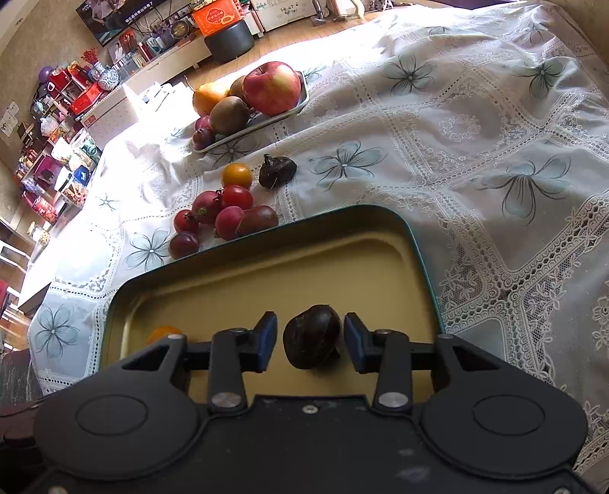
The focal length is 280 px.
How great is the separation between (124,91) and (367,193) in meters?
0.938

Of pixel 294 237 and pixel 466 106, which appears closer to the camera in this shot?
pixel 294 237

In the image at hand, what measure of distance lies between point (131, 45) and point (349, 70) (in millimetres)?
3469

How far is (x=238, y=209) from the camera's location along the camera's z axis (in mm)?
284

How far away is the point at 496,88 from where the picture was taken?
223 millimetres

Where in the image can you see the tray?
[411,245]

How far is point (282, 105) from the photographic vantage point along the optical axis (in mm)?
335

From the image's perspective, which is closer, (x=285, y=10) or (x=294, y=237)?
(x=294, y=237)

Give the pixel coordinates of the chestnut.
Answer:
[312,336]

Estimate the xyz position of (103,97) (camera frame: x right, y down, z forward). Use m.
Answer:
(-2.336, -1.718, 2.193)

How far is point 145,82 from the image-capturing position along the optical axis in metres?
2.179

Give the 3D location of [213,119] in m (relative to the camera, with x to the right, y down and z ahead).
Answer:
(-0.143, -0.190, 0.365)

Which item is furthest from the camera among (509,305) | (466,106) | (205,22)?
(205,22)

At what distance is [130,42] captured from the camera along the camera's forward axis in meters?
2.085

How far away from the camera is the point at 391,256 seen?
0.692 feet

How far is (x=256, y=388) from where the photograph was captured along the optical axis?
195 millimetres

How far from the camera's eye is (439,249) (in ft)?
0.613

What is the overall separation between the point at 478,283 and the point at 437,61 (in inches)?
12.27

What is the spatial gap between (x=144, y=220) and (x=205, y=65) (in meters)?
2.621
